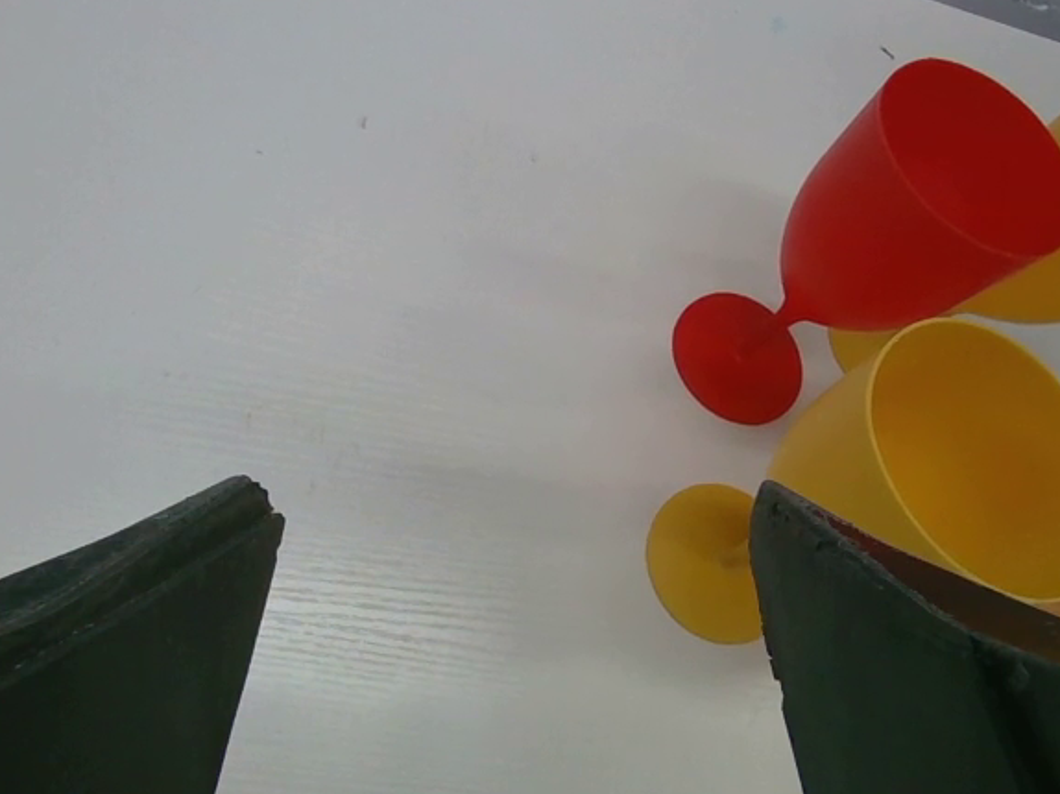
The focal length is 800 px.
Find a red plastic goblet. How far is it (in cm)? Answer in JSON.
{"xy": [889, 222], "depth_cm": 26.6}
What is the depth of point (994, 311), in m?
0.35
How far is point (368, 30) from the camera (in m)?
0.44
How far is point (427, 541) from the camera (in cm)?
34.3
